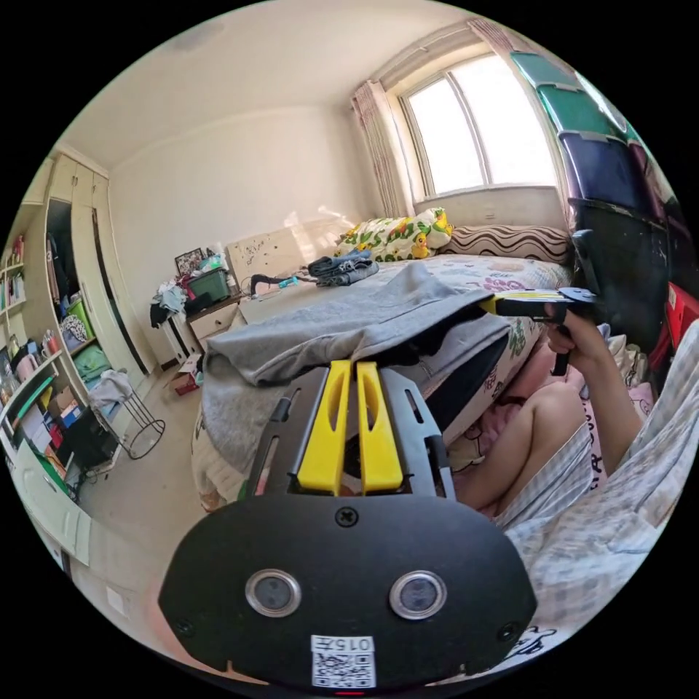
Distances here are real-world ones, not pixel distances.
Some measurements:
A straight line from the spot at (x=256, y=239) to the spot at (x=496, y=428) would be 301.6 centimetres long.
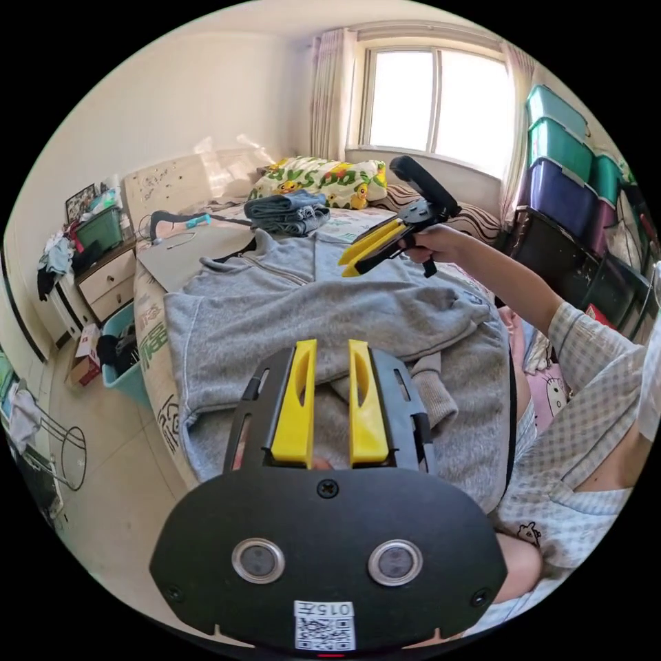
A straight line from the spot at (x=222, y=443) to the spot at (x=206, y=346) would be 15.6 centimetres long.
